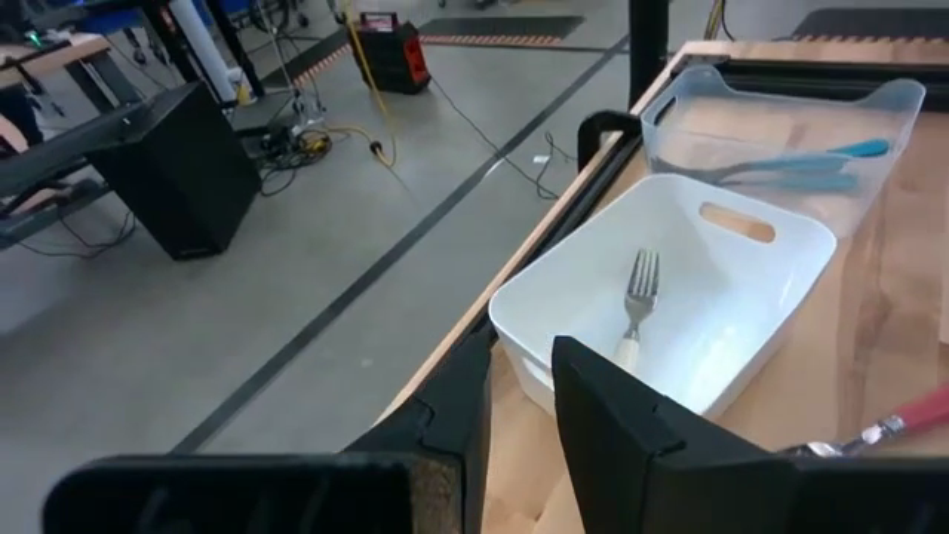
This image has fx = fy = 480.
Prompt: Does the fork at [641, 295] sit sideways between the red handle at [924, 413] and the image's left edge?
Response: Yes.

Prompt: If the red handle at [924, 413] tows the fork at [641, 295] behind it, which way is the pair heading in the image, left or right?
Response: Right.

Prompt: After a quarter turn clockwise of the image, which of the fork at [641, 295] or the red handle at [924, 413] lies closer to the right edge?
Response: The fork.

